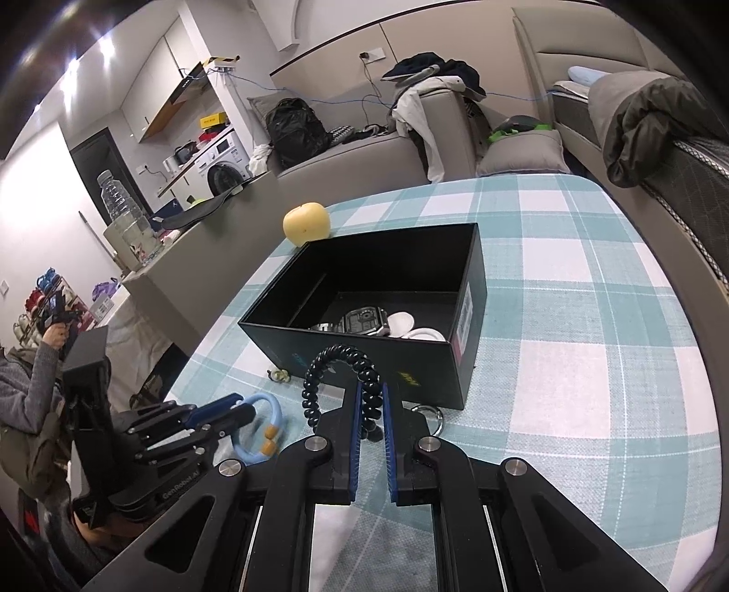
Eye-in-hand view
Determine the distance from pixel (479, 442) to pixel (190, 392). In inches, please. about 13.0 in
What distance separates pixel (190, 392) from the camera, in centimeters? about 29.4 cm
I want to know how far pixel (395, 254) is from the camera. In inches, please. about 9.8 in
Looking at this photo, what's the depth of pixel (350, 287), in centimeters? about 30.6 cm
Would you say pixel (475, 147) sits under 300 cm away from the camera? yes
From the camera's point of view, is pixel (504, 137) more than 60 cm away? yes
